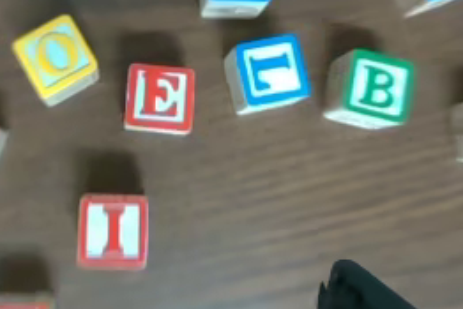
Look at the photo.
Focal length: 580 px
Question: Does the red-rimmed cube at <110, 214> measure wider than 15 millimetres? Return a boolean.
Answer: true

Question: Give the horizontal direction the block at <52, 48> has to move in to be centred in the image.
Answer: right

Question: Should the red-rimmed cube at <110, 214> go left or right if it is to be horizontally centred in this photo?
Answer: right

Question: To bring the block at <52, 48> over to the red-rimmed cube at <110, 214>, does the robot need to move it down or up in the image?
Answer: down

